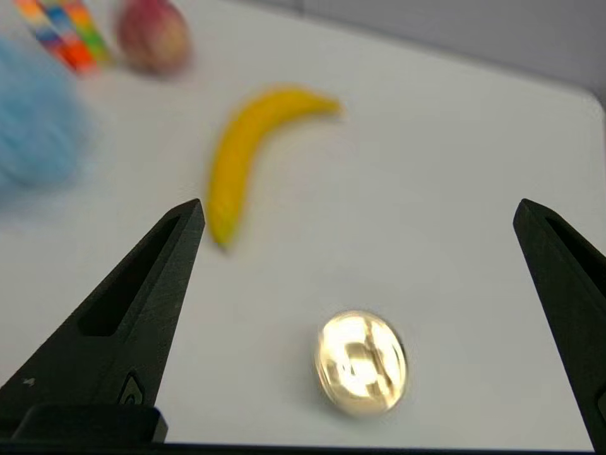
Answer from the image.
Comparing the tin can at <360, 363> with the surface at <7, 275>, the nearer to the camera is the tin can at <360, 363>.
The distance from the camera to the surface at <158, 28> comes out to 43.7 cm.
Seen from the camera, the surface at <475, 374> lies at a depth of 32.0 cm.
